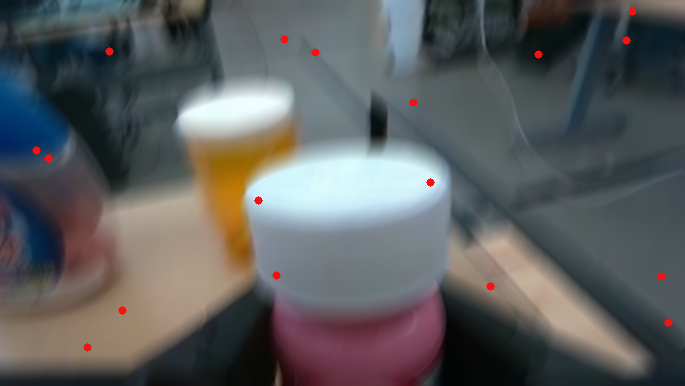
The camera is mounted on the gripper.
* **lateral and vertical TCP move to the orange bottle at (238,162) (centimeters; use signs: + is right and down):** (-3.9, -2.5)
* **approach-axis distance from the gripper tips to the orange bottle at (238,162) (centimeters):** 4.8
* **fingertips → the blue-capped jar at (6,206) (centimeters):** 12.2
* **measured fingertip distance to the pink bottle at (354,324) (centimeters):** 3.9
